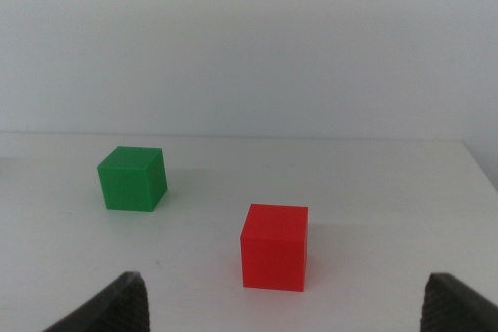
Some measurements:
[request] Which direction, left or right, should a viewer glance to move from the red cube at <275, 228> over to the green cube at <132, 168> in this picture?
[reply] left
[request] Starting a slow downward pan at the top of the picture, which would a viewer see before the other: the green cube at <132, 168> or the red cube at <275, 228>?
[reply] the green cube
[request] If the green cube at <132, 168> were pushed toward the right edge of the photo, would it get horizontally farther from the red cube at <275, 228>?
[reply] no
